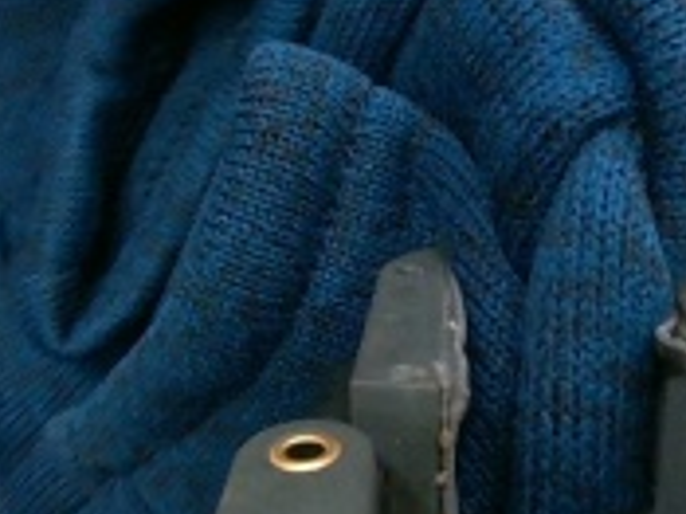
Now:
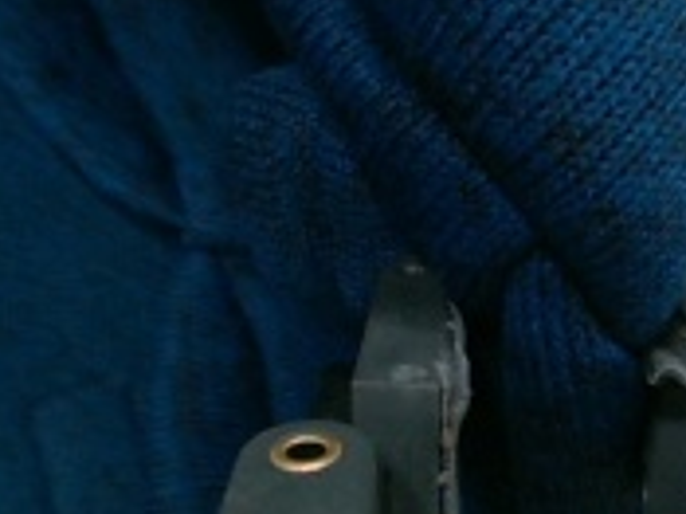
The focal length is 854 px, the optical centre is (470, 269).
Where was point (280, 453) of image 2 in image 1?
on the gripper
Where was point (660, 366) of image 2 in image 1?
on the gripper
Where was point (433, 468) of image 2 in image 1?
on the gripper
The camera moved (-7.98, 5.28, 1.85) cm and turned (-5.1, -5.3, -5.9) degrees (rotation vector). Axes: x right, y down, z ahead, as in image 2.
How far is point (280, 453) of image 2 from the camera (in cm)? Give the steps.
In image 1: it moves with the camera, so can't triangulate
Depth ≈ 7.2 cm
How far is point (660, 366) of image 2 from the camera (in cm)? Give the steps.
In image 1: it moves with the camera, so can't triangulate
Depth ≈ 8.8 cm
